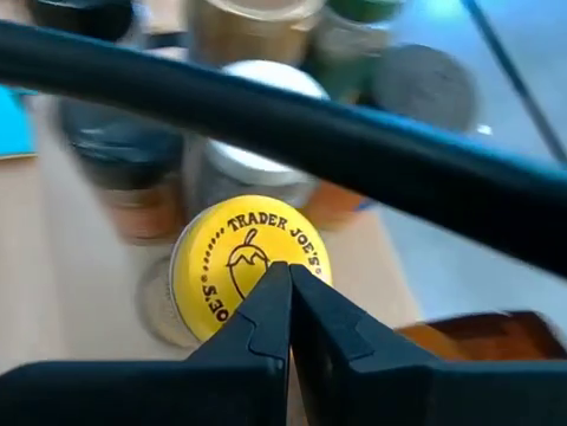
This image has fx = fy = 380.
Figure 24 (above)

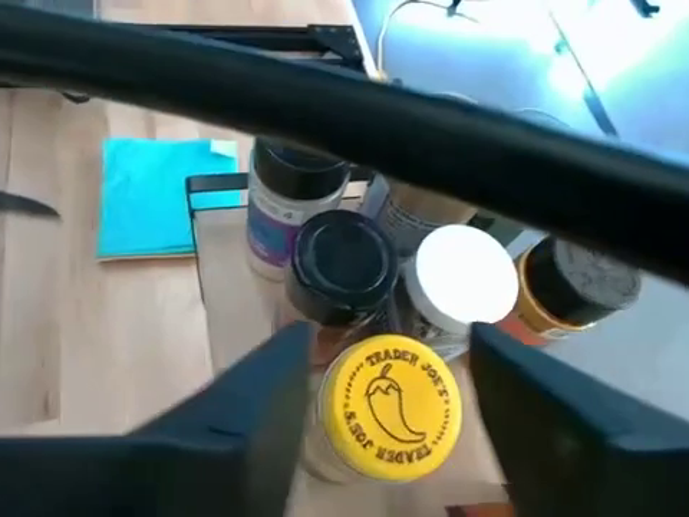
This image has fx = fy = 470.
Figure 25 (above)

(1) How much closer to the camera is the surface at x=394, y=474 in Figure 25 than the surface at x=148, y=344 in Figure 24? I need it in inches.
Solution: 7.0 inches
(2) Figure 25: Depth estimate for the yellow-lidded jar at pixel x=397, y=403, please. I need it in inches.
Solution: 6.0 inches
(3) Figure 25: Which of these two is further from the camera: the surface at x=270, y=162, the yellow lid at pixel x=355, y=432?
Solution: the surface at x=270, y=162
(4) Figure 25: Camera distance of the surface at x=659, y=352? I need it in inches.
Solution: 57.7 inches
